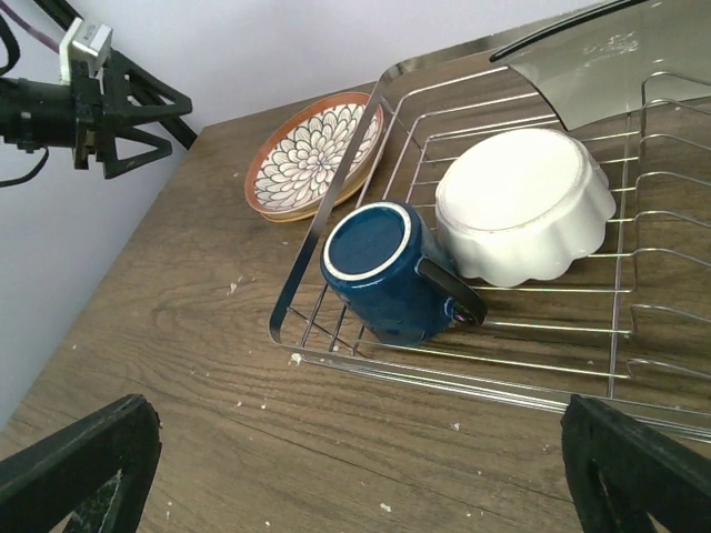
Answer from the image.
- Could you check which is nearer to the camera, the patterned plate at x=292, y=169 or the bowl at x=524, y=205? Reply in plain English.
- Of the patterned plate at x=292, y=169 and the bowl at x=524, y=205, the shallower in depth is the bowl.
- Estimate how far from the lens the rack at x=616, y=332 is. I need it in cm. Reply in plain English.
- From where the picture was taken, the rack at x=616, y=332 is about 27.6 cm away.
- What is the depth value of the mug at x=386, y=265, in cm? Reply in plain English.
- The range from the camera to the mug at x=386, y=265 is 28.8 cm.
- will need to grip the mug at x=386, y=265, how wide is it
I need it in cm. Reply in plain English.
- A grasp on the mug at x=386, y=265 requires a jaw opening of about 7.9 cm.
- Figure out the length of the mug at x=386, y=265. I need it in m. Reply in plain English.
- Based on the photo, the length of the mug at x=386, y=265 is estimated at 0.114 m.
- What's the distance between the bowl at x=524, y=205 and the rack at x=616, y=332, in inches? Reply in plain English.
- The 3D distance between the bowl at x=524, y=205 and the rack at x=616, y=332 comes to 4.1 in.
